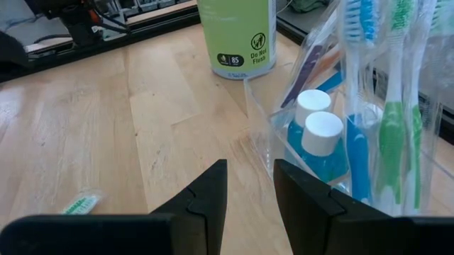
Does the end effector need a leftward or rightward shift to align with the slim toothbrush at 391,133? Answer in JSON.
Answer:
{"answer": "right"}
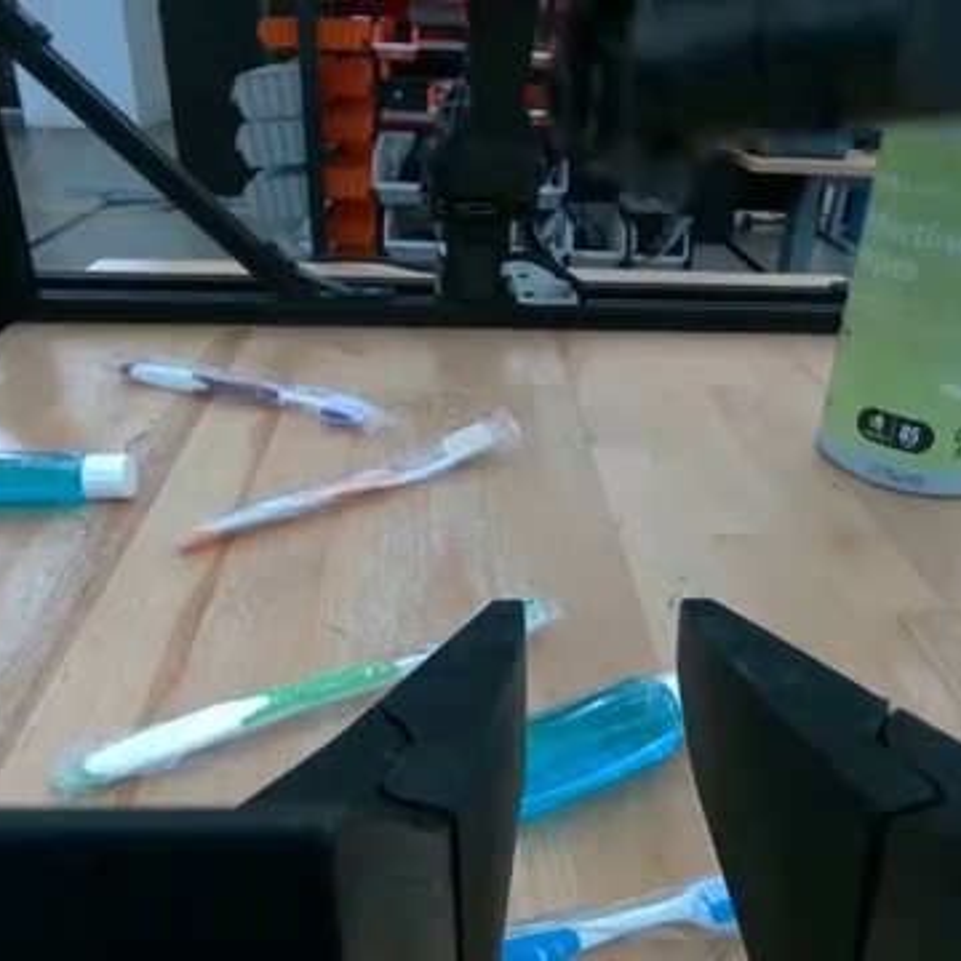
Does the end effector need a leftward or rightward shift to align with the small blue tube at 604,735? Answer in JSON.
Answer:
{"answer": "right"}
